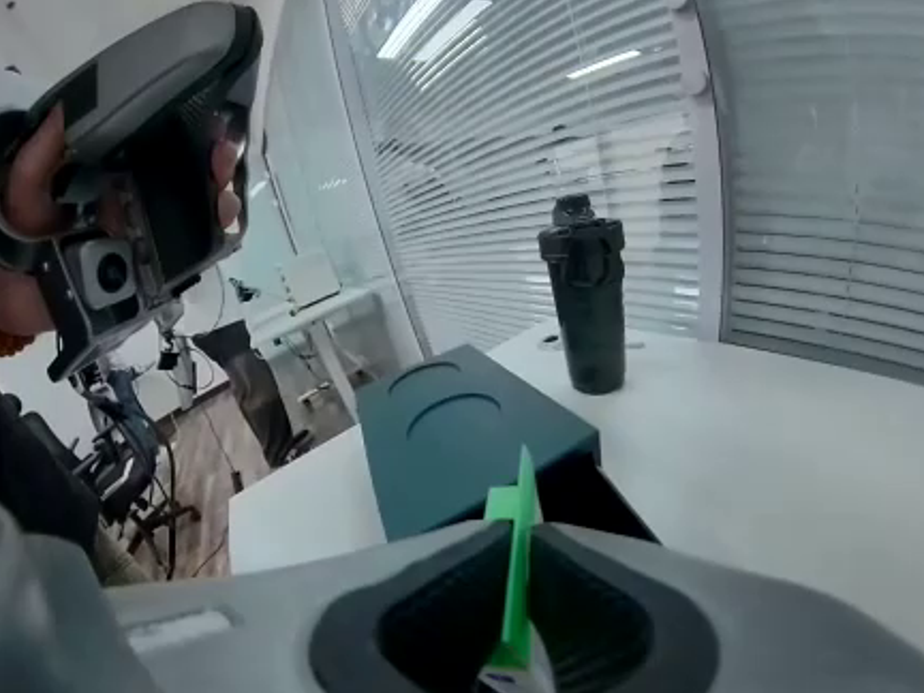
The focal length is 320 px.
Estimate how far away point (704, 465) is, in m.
0.25
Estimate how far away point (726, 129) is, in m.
0.30
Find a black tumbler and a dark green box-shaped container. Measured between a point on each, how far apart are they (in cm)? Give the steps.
Black tumbler: pixel (591, 302), depth ≈ 32.4 cm
Dark green box-shaped container: pixel (467, 435), depth ≈ 24.8 cm
Offset across the image ≈ 16.6 cm
Depth offset = 32.4 - 24.8 = 7.6 cm
Distance = √(offset across the image² + depth offset²) = √(16.6² + 7.6²) = 18.3 cm
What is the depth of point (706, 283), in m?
0.40
